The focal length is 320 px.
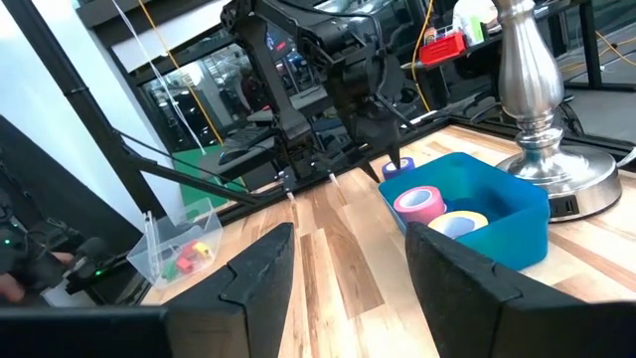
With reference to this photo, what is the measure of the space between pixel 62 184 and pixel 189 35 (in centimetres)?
161.8

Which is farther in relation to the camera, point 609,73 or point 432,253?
point 609,73

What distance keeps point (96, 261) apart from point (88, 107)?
1.331 feet

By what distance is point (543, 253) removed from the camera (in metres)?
0.301

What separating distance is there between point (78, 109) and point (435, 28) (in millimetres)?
2504

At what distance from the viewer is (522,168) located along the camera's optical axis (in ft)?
1.250

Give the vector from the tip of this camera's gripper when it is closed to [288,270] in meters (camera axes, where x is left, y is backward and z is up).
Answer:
(0.021, 0.014, -0.008)

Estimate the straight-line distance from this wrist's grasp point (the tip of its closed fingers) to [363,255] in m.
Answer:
0.342

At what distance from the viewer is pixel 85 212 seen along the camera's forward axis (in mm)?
2416

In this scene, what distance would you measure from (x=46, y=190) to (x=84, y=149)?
0.516m

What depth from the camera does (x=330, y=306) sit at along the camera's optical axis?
0.373 metres

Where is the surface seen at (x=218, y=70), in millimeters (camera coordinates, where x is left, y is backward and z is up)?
(1048, -3149, 1086)

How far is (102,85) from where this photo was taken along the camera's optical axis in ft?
8.901

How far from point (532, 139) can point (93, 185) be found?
3085 millimetres

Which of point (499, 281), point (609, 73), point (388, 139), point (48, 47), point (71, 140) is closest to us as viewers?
point (499, 281)

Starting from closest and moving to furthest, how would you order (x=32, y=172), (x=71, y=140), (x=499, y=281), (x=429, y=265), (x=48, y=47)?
(x=499, y=281)
(x=429, y=265)
(x=48, y=47)
(x=32, y=172)
(x=71, y=140)

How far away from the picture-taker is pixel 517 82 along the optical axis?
335 mm

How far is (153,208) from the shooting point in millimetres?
745

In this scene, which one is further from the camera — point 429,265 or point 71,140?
point 71,140

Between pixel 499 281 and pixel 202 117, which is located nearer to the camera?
pixel 499 281

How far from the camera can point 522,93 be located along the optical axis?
0.335 meters

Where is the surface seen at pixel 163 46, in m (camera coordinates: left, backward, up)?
(1.459, -2.889, 1.216)

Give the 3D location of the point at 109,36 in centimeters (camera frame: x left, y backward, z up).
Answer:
(192.0, -284.7, 129.0)

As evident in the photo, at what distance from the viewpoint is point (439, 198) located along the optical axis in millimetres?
360

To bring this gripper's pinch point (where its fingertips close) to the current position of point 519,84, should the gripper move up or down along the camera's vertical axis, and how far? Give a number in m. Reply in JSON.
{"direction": "up", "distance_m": 0.120}

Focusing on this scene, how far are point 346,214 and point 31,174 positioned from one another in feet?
8.192

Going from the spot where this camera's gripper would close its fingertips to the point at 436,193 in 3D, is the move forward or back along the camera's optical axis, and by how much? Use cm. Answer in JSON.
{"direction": "forward", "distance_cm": 25.5}
